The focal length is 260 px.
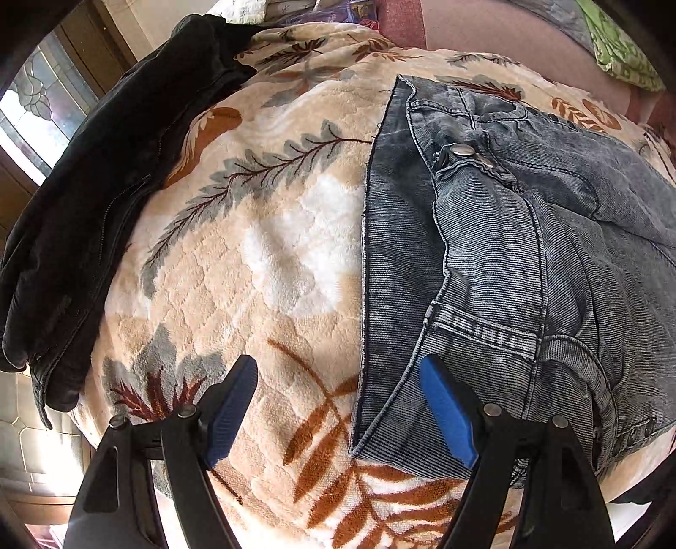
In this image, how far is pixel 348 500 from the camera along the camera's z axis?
10.2 centimetres

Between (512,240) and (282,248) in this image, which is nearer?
(512,240)

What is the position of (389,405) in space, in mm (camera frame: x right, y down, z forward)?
(24, 53, 109)

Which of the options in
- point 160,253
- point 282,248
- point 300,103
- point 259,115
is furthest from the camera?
point 259,115

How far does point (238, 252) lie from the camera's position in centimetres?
16.3

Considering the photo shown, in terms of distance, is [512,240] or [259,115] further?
[259,115]

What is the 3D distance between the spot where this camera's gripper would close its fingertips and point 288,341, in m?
0.027

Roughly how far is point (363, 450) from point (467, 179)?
6.27 inches

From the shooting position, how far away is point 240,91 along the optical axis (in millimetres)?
236

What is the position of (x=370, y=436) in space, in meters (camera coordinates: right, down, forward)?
(0.016, 0.067, 0.105)

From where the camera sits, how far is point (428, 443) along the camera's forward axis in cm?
9.7

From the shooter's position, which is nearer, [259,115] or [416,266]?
[416,266]

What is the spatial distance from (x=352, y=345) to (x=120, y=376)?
0.180m

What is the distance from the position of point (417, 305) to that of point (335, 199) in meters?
0.090

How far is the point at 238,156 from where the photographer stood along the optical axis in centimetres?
19.8

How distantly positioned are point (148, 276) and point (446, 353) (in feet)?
0.720

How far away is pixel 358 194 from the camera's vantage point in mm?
166

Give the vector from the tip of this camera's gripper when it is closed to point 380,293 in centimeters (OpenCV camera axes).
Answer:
(2.3, -3.3, 0.2)

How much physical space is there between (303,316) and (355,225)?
6.4 centimetres

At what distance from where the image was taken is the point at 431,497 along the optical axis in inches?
3.69

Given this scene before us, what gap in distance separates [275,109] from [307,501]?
0.346 metres

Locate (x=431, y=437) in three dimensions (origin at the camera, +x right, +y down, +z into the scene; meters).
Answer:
(0.043, 0.066, 0.098)

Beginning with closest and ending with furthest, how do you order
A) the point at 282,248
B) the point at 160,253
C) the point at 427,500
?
the point at 427,500 → the point at 282,248 → the point at 160,253

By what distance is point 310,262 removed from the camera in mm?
151

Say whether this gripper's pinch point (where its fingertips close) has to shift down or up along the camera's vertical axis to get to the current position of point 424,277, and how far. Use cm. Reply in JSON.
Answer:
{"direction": "up", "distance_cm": 4.2}

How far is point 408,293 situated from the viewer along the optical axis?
12.9cm

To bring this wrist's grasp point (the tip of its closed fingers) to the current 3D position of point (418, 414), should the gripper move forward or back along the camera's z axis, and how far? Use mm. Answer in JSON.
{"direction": "back", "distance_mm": 26}
